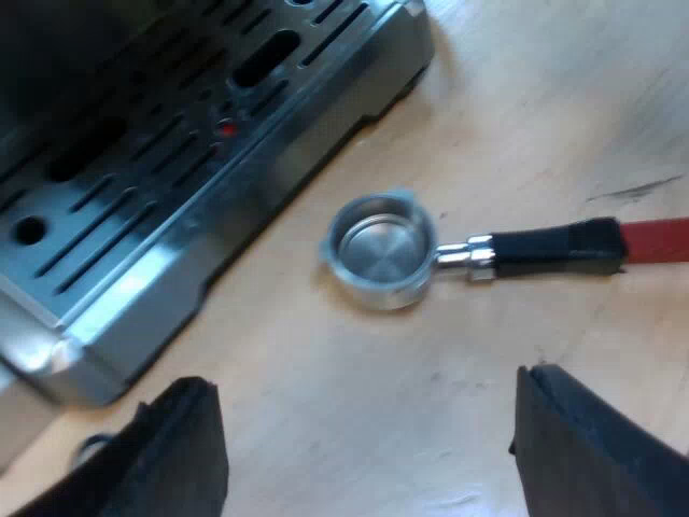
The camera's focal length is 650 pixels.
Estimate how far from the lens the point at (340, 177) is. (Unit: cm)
Close to 41.4 cm.
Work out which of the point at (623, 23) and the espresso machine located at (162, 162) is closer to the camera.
The closer one is the espresso machine located at (162, 162).
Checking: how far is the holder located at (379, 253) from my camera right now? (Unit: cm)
About 36.6 cm from the camera.
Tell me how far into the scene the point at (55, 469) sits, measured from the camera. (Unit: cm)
33.3 cm or so.
